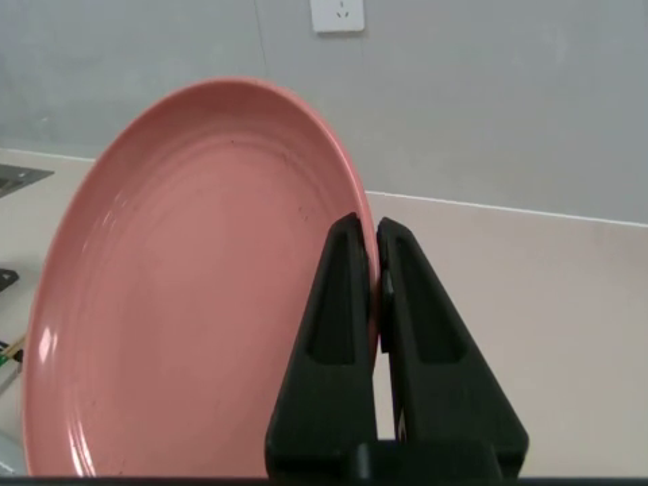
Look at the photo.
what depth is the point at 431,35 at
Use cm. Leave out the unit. 61.1
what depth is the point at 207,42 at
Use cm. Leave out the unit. 78.6
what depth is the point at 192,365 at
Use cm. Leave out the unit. 16.4
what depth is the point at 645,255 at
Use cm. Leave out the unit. 53.9
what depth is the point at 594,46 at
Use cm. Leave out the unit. 53.2
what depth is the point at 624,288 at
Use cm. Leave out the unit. 49.8
